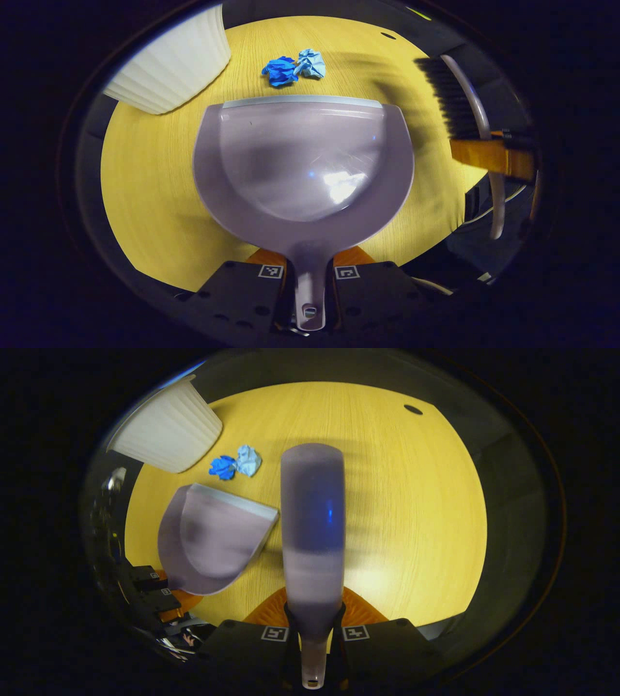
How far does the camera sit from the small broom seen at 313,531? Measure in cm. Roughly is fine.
About 8cm from the camera.

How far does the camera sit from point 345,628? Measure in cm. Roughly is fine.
About 7cm from the camera.

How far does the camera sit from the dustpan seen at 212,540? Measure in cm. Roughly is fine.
About 21cm from the camera.

